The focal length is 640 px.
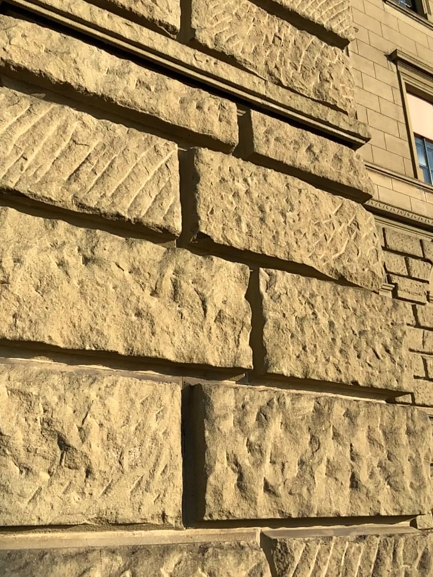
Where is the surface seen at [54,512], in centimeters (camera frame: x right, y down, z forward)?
(-46, 64, 188)

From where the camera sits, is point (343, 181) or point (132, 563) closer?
point (132, 563)

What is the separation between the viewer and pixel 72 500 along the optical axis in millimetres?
1908

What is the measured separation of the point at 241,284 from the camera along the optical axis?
8.30 ft

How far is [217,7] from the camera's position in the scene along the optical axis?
3055mm

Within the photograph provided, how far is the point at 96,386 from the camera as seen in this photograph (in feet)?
6.67

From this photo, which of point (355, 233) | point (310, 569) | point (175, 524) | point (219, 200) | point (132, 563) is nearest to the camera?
point (132, 563)

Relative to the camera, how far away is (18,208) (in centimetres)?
220

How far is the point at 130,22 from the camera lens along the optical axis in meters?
2.68

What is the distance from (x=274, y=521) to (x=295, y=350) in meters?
0.64

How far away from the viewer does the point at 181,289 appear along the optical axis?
2359mm

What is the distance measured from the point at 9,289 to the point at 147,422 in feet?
2.00

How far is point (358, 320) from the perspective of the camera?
280 cm

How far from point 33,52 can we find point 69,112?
25 cm

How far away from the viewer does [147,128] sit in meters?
2.58

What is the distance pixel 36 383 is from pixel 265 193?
4.37 ft

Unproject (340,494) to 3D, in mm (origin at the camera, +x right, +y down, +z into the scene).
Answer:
(461, 763, 2417)

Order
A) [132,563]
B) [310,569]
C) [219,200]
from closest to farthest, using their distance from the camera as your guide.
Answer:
[132,563] < [310,569] < [219,200]

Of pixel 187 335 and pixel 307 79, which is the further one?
pixel 307 79

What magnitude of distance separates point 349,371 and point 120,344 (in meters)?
1.01

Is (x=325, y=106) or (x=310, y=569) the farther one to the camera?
(x=325, y=106)

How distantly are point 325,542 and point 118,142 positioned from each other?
1659 millimetres

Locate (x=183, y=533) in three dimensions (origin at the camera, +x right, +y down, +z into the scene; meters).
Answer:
(-0.10, 0.77, 2.06)
